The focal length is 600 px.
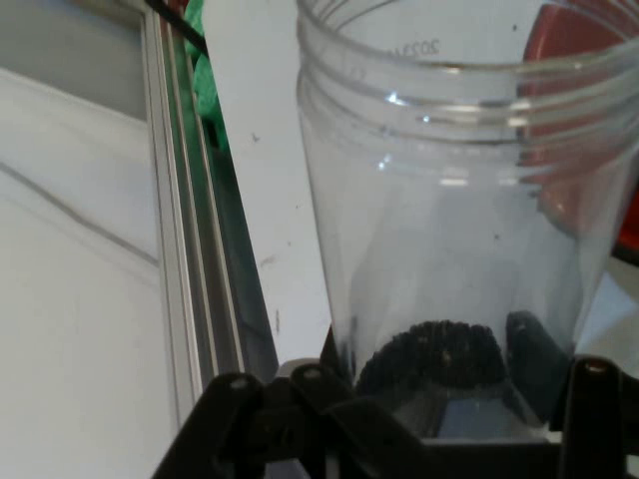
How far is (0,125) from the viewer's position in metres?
0.730

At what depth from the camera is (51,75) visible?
2.813 feet

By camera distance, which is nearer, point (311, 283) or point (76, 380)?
point (311, 283)

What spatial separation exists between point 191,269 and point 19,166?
25.1 centimetres

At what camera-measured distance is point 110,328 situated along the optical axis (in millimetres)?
639

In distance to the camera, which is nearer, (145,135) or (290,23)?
(290,23)

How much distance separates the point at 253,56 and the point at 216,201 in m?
0.209

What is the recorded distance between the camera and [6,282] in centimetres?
60.7

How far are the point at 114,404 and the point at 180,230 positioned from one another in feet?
0.654

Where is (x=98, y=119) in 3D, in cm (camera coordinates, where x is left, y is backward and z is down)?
(30.6, -84.2, -16.6)

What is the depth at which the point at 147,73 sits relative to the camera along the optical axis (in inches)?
37.42

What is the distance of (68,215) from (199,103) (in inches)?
9.94

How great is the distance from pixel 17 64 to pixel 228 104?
1.283ft

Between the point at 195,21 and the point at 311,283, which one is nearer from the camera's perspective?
the point at 311,283

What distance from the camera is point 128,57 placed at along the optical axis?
999 mm

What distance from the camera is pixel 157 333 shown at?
66.5cm

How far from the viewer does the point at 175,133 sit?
31.45 inches

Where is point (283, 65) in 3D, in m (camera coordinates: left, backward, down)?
(0.033, -0.541, -0.155)

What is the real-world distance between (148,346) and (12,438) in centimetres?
16.2

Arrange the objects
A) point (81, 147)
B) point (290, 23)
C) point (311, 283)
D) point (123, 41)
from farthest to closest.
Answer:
point (123, 41)
point (81, 147)
point (290, 23)
point (311, 283)

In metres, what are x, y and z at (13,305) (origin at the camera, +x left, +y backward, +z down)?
(0.299, -0.596, 0.065)

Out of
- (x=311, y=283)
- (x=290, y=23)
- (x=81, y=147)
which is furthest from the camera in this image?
(x=81, y=147)

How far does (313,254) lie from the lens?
44.0cm
